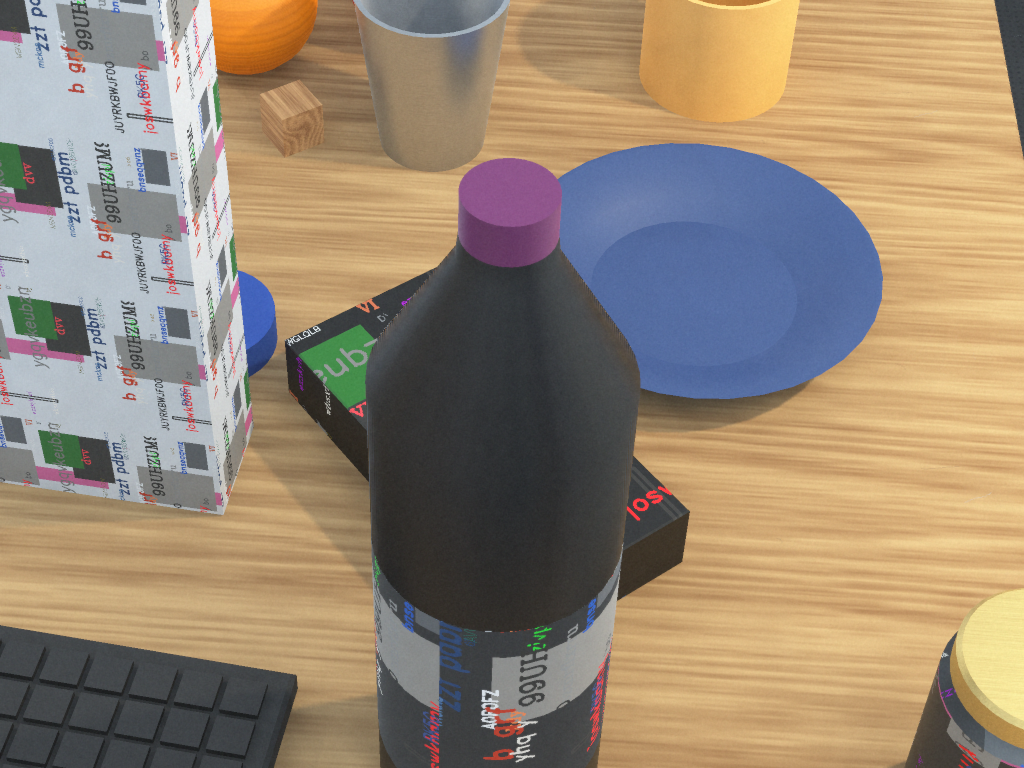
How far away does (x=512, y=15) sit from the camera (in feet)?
3.716

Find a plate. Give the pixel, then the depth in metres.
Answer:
[720, 266], 0.986 metres

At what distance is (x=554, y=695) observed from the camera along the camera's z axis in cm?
68.0

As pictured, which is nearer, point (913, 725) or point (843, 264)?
point (913, 725)

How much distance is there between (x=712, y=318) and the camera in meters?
0.960

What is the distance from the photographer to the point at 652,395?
0.929 m

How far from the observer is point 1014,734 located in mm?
678

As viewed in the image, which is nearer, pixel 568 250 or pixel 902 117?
pixel 568 250

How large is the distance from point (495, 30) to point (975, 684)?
443mm

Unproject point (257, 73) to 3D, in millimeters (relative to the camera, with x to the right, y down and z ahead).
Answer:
(-144, -175, 1089)

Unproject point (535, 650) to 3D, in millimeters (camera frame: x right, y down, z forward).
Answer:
(8, 90, 654)

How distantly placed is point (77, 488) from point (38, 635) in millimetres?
88

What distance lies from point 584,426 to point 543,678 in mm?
120

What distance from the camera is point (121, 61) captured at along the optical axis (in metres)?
0.687

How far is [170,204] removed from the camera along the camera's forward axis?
0.734 metres

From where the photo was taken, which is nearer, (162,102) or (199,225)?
(162,102)

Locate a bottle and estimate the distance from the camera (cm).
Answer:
(498, 492), 59.0 cm

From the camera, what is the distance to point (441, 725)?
691mm

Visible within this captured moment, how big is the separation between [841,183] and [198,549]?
408mm
